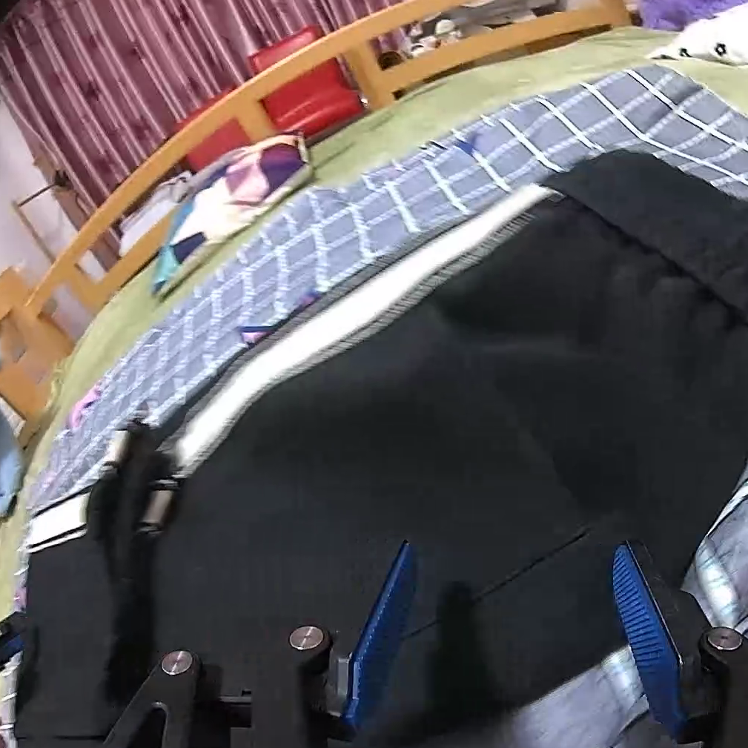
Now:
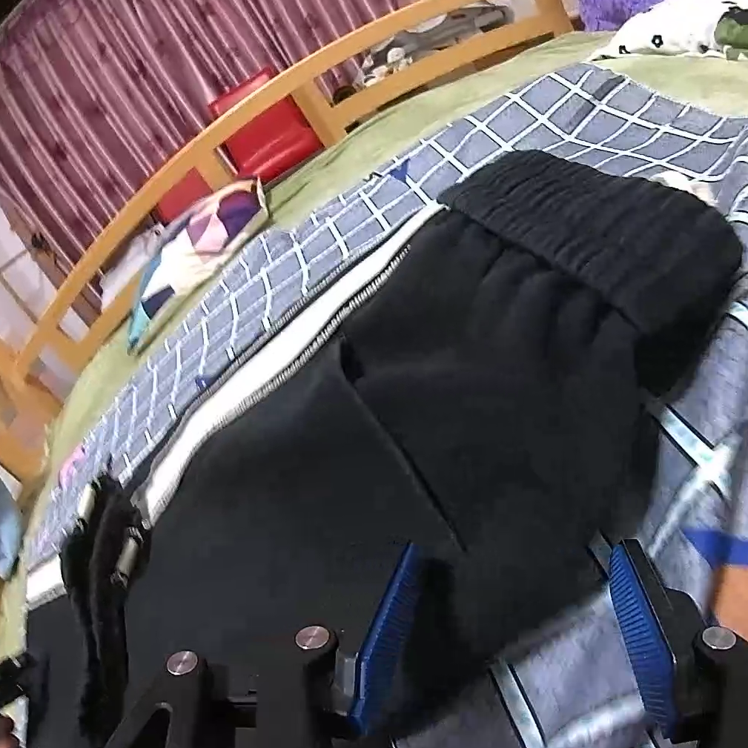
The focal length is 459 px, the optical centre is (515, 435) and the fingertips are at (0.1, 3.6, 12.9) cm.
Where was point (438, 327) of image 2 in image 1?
[544, 311]
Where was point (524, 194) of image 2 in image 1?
[647, 195]
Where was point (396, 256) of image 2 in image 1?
[498, 233]
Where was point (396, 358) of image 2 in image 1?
[494, 336]
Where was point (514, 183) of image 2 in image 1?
[634, 182]
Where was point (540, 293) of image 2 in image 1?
[673, 297]
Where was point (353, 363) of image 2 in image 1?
[443, 334]
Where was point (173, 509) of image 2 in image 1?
[217, 462]
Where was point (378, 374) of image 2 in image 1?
[473, 349]
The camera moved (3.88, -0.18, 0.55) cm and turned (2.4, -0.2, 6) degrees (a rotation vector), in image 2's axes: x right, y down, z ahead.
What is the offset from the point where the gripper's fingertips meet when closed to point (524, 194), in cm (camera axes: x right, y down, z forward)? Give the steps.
Match in image 1: (647, 195)
Lens distortion: too large to triangulate
Estimated depth ≈ 15.9 cm
Right of the camera ≈ 0.4 cm
Down from the camera ≈ -9.3 cm
Offset = (right, down, depth) − fingertips = (0.4, -9.3, 15.9) − (0.1, 3.6, 12.9) = (0.3, -12.9, 3.0) cm
Between the fingers? no
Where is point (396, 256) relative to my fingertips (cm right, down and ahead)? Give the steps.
Match in image 1: (498, 233)
Lens distortion: too large to triangulate
Estimated depth ≈ 20.0 cm
Right of the camera ≈ -5.6 cm
Down from the camera ≈ -8.4 cm
Offset = (right, down, depth) − fingertips = (-5.6, -8.4, 20.0) − (0.1, 3.6, 12.9) = (-5.7, -12.0, 7.1) cm
Between the fingers? no
